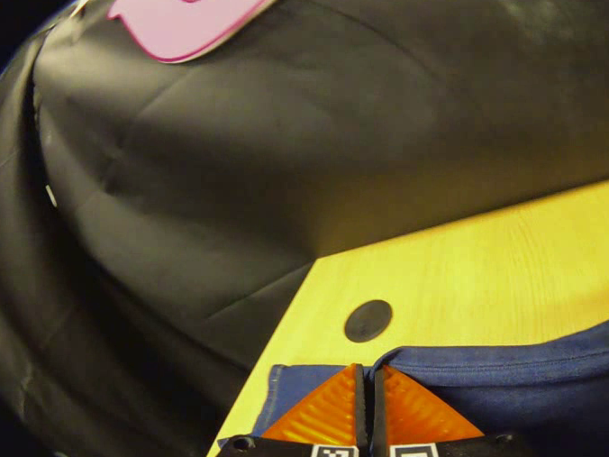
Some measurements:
Please tell me the depth of the table located at x=563, y=250 as seen from the camera. (Unit: inches) Leave out the unit.

6.6

Determine whether the surface at x=507, y=58 is positioned farther from the camera than the surface at x=588, y=284. (Y/N)

Y

Which is further into the scene, the surface at x=268, y=121 or the surface at x=189, y=247?

surface at x=189, y=247

